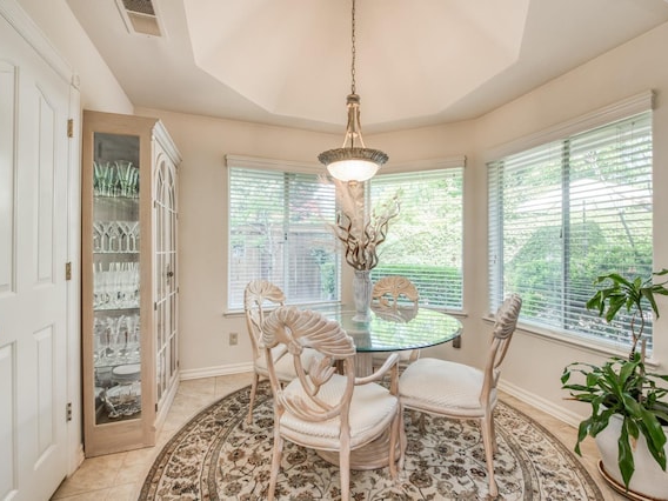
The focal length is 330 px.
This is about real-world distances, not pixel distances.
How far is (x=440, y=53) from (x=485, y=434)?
2781mm

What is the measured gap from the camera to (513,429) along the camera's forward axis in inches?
89.6

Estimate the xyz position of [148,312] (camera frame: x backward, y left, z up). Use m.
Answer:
(-2.17, 1.20, -0.40)

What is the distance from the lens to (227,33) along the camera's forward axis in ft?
7.87

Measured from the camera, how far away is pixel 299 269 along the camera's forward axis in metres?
3.66

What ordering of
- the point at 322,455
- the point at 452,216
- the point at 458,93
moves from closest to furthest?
1. the point at 322,455
2. the point at 458,93
3. the point at 452,216

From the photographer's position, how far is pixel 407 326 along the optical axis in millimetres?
2160

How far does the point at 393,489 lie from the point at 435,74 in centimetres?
309

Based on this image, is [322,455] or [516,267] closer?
[322,455]

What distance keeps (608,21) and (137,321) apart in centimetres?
347

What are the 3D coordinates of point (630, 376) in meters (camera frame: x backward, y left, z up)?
(-1.68, -1.56, -0.66)

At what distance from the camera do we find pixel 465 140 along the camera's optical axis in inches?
132

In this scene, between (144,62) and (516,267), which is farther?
(516,267)

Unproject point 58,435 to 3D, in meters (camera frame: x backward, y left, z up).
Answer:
(-1.75, 1.43, -0.96)

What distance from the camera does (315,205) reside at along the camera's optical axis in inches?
147

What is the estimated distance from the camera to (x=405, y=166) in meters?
3.58

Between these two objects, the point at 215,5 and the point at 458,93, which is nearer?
the point at 215,5

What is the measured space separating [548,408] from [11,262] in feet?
11.2

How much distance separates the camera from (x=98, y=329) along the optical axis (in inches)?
81.9

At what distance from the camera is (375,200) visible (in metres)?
3.74

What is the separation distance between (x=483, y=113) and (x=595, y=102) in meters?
1.04

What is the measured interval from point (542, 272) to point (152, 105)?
3.75 meters

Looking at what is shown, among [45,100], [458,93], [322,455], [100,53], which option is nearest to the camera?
[45,100]
